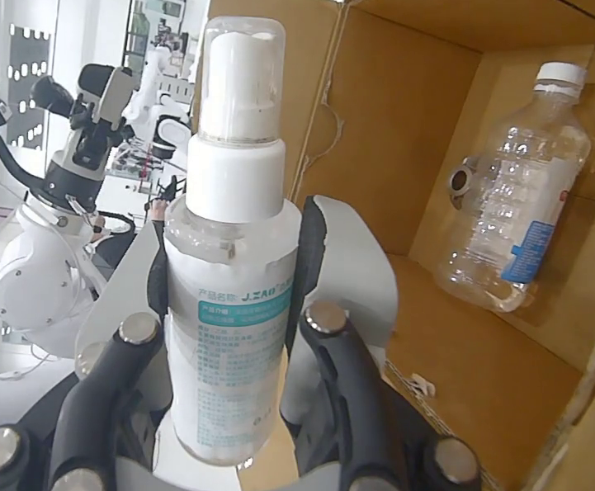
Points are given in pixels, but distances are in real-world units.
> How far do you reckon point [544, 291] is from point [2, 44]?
about 8.675 m
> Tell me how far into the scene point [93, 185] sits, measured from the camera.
about 0.366 m
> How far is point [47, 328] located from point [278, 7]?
about 0.395 m
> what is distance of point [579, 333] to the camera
about 0.289 m
